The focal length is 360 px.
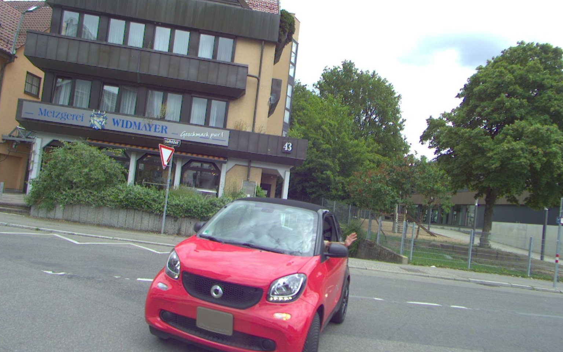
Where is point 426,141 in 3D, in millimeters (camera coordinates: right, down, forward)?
(8814, -2017, 22576)

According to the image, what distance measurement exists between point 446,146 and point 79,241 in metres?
18.7

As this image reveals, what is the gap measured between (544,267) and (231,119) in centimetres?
1606

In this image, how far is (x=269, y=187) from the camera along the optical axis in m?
21.7

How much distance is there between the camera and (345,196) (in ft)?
83.6

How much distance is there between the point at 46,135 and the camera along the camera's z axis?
610 inches

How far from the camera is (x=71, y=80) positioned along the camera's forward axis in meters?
16.2

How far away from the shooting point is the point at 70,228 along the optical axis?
10.8m

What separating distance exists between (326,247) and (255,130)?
43.7ft

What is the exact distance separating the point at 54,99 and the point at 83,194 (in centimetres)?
675

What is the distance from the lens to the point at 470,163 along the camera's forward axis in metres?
18.1

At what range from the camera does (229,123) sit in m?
16.8

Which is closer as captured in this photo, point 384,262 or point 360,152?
point 384,262

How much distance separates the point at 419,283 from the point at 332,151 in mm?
16663

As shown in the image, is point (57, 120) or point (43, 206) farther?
point (57, 120)

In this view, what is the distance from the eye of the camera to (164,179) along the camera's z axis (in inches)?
976

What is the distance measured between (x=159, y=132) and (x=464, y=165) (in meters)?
14.6

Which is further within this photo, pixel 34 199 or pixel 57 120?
pixel 57 120

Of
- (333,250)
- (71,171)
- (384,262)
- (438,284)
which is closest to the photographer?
(333,250)

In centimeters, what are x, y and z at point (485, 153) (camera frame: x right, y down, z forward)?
(916, -97, 1668)

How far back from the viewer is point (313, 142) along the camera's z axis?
1116 inches

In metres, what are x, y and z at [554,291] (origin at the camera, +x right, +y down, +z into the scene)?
(8.83, 3.60, 11.87)

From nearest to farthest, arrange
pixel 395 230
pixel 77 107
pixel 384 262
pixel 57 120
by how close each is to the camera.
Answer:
pixel 384 262, pixel 57 120, pixel 77 107, pixel 395 230
